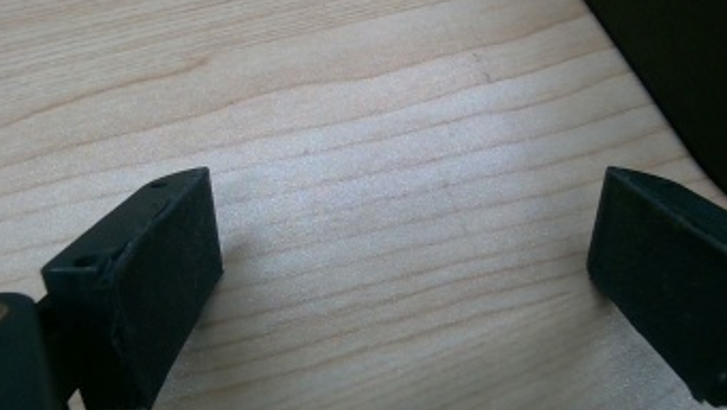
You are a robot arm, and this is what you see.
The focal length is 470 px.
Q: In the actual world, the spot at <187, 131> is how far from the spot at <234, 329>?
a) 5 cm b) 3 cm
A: a
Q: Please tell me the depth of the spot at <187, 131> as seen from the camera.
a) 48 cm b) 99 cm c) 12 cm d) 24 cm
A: c
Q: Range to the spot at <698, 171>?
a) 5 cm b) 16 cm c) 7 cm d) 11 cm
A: d
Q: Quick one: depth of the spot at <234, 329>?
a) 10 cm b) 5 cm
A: a
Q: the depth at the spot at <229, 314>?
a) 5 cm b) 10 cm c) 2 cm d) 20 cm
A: b
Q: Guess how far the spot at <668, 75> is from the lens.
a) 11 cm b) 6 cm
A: a
